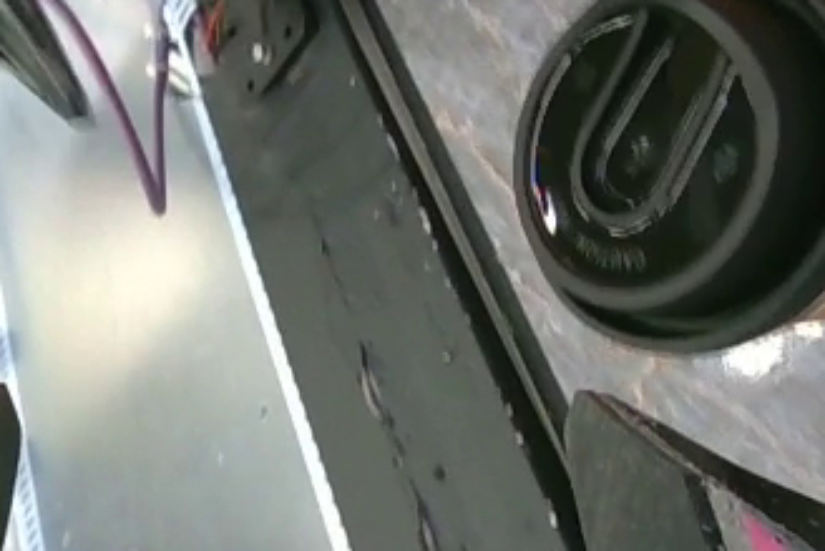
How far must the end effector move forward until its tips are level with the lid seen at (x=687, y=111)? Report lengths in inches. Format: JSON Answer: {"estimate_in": 3.0}
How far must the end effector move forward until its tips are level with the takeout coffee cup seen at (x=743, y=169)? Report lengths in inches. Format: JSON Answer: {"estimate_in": 2.3}
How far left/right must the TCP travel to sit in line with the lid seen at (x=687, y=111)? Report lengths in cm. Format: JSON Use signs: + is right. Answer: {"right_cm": 8.1}
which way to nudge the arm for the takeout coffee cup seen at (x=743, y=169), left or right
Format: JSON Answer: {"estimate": "right"}
